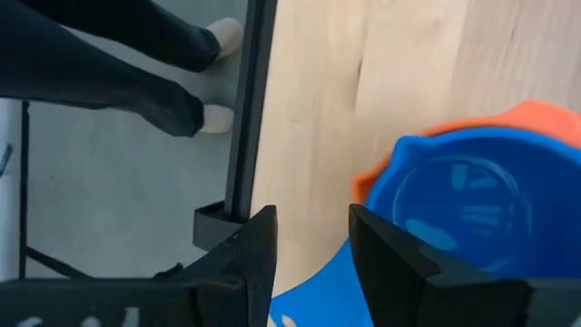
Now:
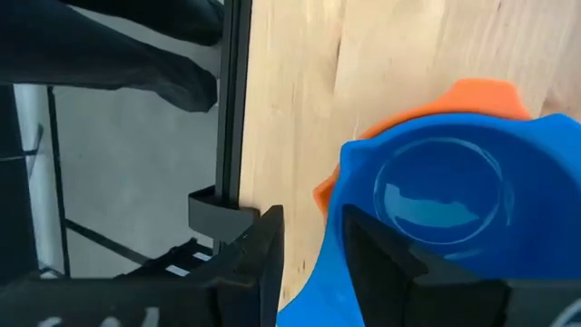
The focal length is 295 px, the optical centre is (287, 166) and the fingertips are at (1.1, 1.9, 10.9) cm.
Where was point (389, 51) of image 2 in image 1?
[411, 71]
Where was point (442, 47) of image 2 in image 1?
[460, 69]
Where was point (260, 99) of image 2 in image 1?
[278, 111]
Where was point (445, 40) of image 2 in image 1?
[462, 62]
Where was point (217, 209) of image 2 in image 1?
[227, 224]
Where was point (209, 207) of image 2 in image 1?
[218, 222]
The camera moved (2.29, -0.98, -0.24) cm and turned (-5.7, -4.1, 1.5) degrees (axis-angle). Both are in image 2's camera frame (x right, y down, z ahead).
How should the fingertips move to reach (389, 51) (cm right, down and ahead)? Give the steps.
Same point in image 1: (411, 71)
Lens distortion: small
Corrected for the turn = (411, 71) rotated by (5.7, 4.1, -1.5) degrees = (439, 30)
Disparity in x = 439 - 389 = 50 px
Pixels from centre = 439 - 287 = 152 px
Depth = (focal length * move right - pixels from centre * move ahead) / disparity = (295 * 2.29 - 152 * (-0.24)) / 50 = (675.55 - (-36.48)) / 50 = 712.03 / 50 = 14.2 cm
Right of the camera = (x - centre x) * depth / focal length = (389 - 287) * 14.2 / 295 = 4.9 cm
Down from the camera = (y - centre y) * depth / focal length = (51 - 166) * 14.2 / 295 = -5.5 cm
Offset = (right, down, depth) - fingertips = (4.9, -5.5, 14.2) - (1.1, 1.9, 10.9) = (3.8, -7.4, 3.3) cm
Is that point where the fingertips would close? no
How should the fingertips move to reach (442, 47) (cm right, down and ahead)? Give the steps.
Same point in image 1: (460, 69)
Lens distortion: small
Corrected for the turn = (460, 69) rotated by (5.7, 4.1, -1.5) degrees = (494, 24)
Disparity in x = 494 - 442 = 52 px
Pixels from centre = 494 - 287 = 207 px
Depth = (focal length * move right - pixels from centre * move ahead) / disparity = (295 * 2.29 - 207 * (-0.24)) / 52 = (675.55 - (-49.68)) / 52 = 725.23 / 52 = 13.9 cm
Right of the camera ≈ 7.4 cm
Down from the camera ≈ -5.7 cm
Offset = (right, down, depth) - fingertips = (7.4, -5.7, 13.9) - (1.1, 1.9, 10.9) = (6.3, -7.6, 3.0) cm
Is that point where the fingertips would close? no
